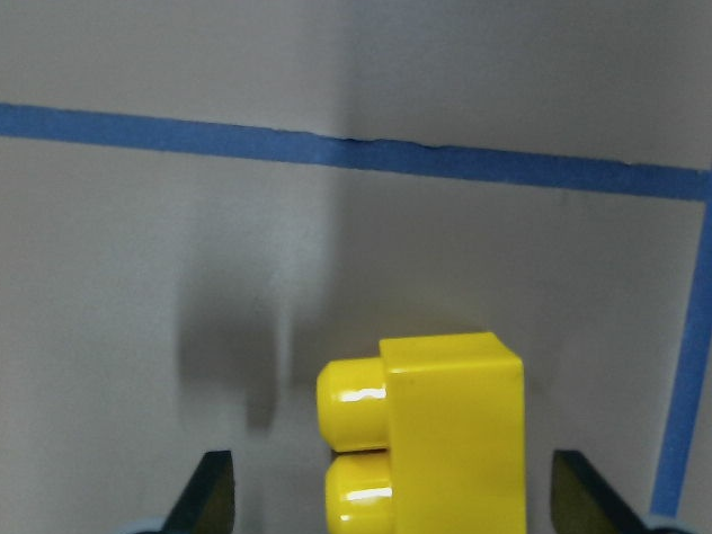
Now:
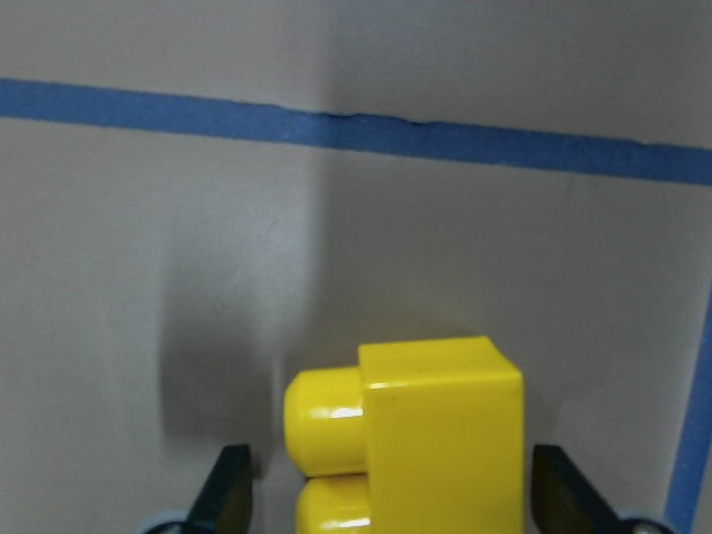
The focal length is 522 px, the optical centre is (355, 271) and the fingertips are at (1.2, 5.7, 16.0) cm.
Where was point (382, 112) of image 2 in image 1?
[399, 137]
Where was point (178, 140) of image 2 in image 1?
[225, 162]
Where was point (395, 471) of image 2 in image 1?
[414, 447]
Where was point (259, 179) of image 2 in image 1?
[294, 195]
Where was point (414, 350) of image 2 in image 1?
[428, 343]
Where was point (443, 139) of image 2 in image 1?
[453, 160]
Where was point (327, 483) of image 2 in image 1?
[353, 459]
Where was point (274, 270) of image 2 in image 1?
[306, 274]
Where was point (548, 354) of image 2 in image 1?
[545, 346]
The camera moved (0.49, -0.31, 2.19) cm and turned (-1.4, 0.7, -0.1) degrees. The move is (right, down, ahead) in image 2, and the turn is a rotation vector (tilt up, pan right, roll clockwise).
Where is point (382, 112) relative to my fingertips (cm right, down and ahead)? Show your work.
In image 1: (399, 137)
Lens distortion: small
Without the rotation = (399, 137) rotated by (1.4, -0.7, 0.1) degrees = (393, 124)
Disparity in y = 124 - 112 = 12 px
Pixels from centre = 124 - 271 = -147 px
Depth = (focal length * move down - pixels from centre * move ahead) / disparity = (522 * (-0.31) - (-147) * 2.19) / 12 = (-161.82 - (-321.93)) / 12 = 160.11 / 12 = 13.3 cm
Right of the camera = (x - centre x) * depth / focal length = (382 - 355) * 13.3 / 522 = 0.7 cm
Down from the camera = (y - centre y) * depth / focal length = (112 - 271) * 13.3 / 522 = -4.1 cm
From the fingertips = (right, down, depth) - fingertips = (0.7, -4.1, 13.3) - (1.2, 5.7, 16.0) = (-0.5, -9.8, -2.7) cm
Is that point where the fingertips would close? no
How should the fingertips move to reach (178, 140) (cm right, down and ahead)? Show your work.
In image 1: (225, 162)
Lens distortion: small
Without the rotation = (225, 162) rotated by (1.4, -0.7, 0.1) degrees = (218, 148)
Disparity in x = 218 - 178 = 40 px
Pixels from centre = 218 - 355 = -137 px
Depth = (focal length * move right - pixels from centre * move ahead) / disparity = (522 * 0.49 - (-137) * 2.19) / 40 = (255.78 - (-300.03)) / 40 = 555.81 / 40 = 13.9 cm
Right of the camera = (x - centre x) * depth / focal length = (178 - 355) * 13.9 / 522 = -4.7 cm
Down from the camera = (y - centre y) * depth / focal length = (140 - 271) * 13.9 / 522 = -3.5 cm
From the fingertips = (right, down, depth) - fingertips = (-4.7, -3.5, 13.9) - (1.2, 5.7, 16.0) = (-5.9, -9.2, -2.1) cm
Is that point where the fingertips would close? no
